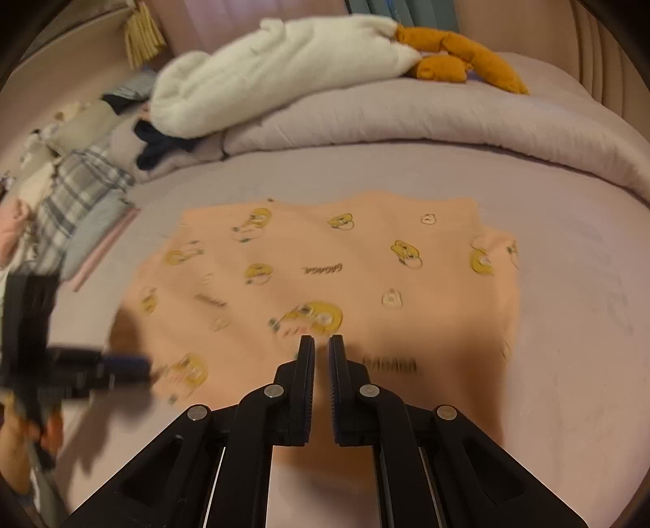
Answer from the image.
Q1. How much distance separates the camera from point (317,204) (cm)? Round it. Answer in a sentence.
A1. Point (317,204) lies at roughly 24cm from the camera.

Q2. Work out how far the white plush toy seen at (264,73) is from the camera's viewpoint. Use cm. Round it. Answer in a sentence.
A2. From the lens, the white plush toy seen at (264,73) is about 25cm away.

Q3. Camera distance of point (494,267) (cm)? Round it. Answer in a sentence.
A3. The range from the camera to point (494,267) is 15cm.

